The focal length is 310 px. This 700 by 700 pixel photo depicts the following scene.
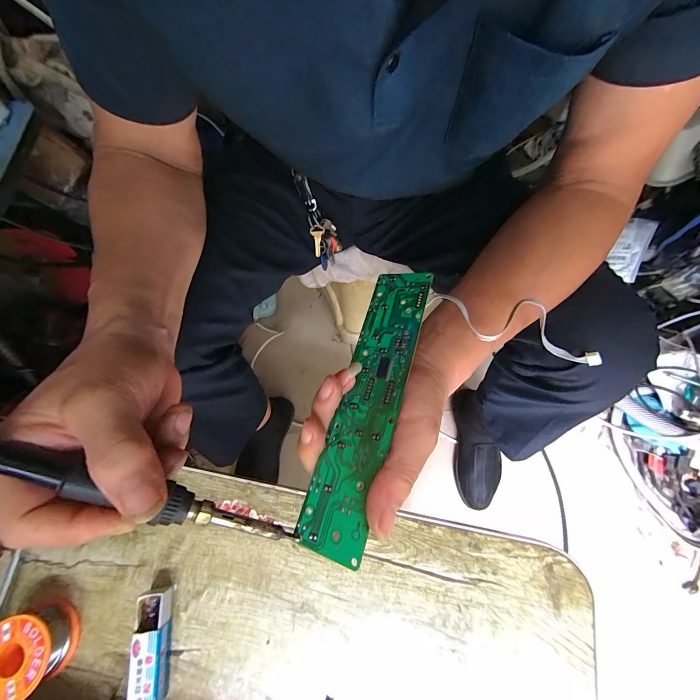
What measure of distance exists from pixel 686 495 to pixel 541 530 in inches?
12.42

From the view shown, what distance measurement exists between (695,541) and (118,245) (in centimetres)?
111.5

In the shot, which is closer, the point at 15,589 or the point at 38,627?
the point at 38,627

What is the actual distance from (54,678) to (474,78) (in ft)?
1.842

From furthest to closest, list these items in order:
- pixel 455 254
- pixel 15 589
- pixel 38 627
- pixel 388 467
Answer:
pixel 455 254, pixel 15 589, pixel 38 627, pixel 388 467

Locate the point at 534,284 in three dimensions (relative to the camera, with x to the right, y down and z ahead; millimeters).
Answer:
(155, -56, 265)

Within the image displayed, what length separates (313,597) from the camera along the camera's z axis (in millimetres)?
262

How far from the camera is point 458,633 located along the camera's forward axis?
25.3 centimetres

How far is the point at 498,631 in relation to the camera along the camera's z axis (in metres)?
0.253

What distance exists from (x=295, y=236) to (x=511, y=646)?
489 mm

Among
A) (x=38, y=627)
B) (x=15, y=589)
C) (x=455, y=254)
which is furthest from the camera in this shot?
(x=455, y=254)

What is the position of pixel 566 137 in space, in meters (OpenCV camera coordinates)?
(0.186, -0.182, 0.268)

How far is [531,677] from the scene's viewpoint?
9.57 inches

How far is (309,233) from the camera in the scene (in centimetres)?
47.0

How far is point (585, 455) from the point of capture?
77.2 centimetres

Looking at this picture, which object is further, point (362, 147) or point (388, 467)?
point (362, 147)

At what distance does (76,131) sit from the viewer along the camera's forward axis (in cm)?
71.6

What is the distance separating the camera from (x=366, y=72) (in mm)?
232

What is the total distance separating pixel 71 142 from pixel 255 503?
3.008 feet

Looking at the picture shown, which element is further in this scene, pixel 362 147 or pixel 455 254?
pixel 455 254

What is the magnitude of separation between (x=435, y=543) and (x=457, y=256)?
1.123 ft

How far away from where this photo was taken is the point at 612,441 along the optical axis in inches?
28.85

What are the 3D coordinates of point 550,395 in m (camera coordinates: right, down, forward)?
(0.238, 0.054, 0.372)
